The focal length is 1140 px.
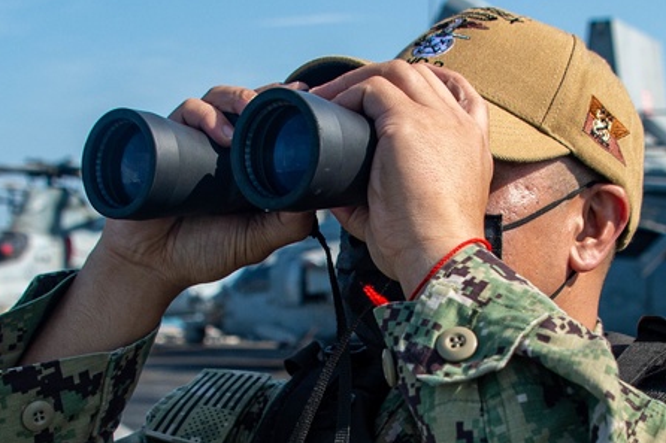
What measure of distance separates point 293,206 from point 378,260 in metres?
0.11

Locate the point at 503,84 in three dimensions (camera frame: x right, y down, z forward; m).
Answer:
(0.22, -0.18, 1.48)

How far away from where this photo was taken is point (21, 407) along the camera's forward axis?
150 centimetres

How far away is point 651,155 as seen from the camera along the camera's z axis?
2357 cm

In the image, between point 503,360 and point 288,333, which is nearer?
point 503,360

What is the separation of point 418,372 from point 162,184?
0.41 meters

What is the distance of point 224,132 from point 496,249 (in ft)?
1.24

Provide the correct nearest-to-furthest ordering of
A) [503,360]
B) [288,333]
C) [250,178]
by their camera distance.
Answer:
[503,360]
[250,178]
[288,333]

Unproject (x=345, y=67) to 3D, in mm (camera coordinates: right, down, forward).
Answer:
(18, -210, 1592)

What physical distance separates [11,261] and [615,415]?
28056mm

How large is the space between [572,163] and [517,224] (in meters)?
0.12

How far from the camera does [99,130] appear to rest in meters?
1.49

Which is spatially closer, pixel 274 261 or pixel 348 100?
pixel 348 100

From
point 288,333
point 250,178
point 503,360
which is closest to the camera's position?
point 503,360

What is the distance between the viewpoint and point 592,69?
5.12ft

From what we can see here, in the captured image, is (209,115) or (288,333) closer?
(209,115)

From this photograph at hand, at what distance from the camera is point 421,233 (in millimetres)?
1223

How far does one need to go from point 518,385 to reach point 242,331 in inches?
860

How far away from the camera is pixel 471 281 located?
1.19m

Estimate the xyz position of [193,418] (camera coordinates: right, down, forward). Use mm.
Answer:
(-218, 308, 1766)

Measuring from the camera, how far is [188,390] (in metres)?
1.85

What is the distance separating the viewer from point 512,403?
113cm

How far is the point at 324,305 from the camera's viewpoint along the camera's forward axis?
69.3 ft
